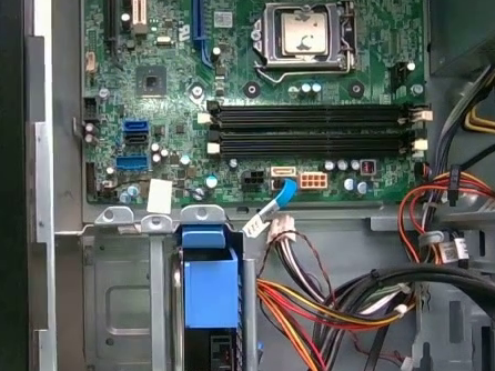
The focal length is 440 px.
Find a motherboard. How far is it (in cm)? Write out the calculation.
Position in the image: (240, 74)
Edges: (84, 82), (424, 82)
Span in the image = 424 - 84 = 340 px
Physical span ≈ 24.8 cm
Distance = focal length · physical span / span in the image = 440 · 24.8 / 340 = 32.1 cm
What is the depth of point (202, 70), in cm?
31.8
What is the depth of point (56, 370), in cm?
16.4
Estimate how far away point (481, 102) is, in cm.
32.7
